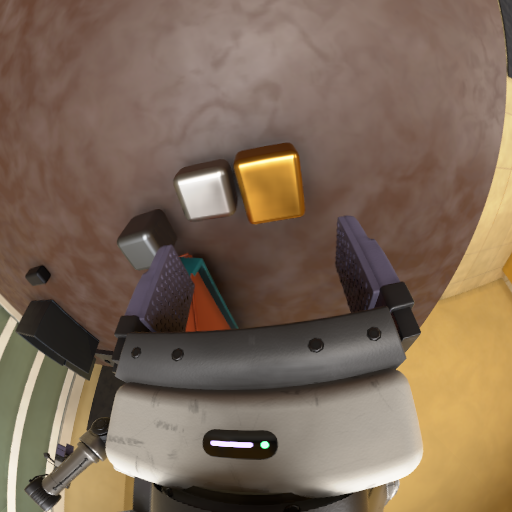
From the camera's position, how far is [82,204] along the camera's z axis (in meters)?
0.201

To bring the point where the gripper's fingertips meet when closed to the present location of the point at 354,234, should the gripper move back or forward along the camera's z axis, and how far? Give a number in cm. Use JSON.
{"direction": "back", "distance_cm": 3.3}

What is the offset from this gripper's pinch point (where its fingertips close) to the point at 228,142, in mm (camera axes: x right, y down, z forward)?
(-24, -95, 38)

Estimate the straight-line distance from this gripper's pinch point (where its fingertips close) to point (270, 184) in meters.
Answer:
0.062

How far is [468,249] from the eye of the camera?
49.50 inches

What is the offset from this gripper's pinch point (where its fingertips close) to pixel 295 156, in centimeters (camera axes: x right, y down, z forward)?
(2.8, -7.1, 1.6)

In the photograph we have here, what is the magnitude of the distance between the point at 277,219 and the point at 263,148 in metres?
0.060

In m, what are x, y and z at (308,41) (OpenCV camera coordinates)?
(0.040, -0.162, 0.109)

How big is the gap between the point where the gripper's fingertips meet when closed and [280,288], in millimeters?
175

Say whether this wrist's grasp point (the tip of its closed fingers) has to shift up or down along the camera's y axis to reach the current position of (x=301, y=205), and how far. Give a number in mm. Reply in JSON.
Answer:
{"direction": "up", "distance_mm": 40}

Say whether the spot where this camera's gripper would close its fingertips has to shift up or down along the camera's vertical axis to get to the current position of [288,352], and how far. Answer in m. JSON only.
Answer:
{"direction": "down", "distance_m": 0.028}

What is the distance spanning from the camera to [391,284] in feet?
0.238

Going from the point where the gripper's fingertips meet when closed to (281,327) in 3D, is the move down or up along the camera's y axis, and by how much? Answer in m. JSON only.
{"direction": "down", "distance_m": 0.022}

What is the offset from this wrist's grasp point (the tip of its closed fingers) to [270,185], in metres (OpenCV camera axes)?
(0.010, -0.053, 0.031)

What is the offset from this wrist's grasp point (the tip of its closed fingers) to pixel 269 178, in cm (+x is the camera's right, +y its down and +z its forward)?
(0.9, -5.7, 2.7)

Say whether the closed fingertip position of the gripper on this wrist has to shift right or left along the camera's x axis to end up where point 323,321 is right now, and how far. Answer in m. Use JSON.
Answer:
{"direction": "right", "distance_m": 0.020}

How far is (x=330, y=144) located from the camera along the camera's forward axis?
0.554ft

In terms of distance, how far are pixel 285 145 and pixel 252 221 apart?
0.068 m

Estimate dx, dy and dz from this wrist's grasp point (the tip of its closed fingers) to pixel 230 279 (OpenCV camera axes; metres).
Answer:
(-0.034, 0.031, 0.153)

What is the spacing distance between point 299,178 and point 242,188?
1.73 inches
